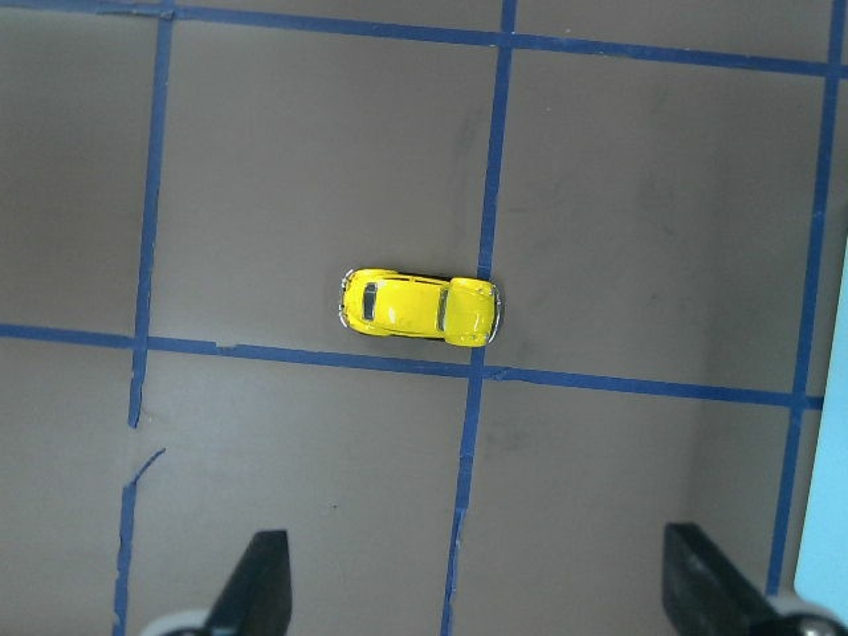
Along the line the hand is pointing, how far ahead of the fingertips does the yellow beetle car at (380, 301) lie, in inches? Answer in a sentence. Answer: The approach-axis offset between the TCP and the yellow beetle car at (380, 301) is 10.0in.
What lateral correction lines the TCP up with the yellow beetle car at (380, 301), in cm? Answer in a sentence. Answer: The left/right gap between the gripper fingers and the yellow beetle car at (380, 301) measures 4.3cm to the left.
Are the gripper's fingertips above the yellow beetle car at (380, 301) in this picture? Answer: No.
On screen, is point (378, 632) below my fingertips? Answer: Yes.
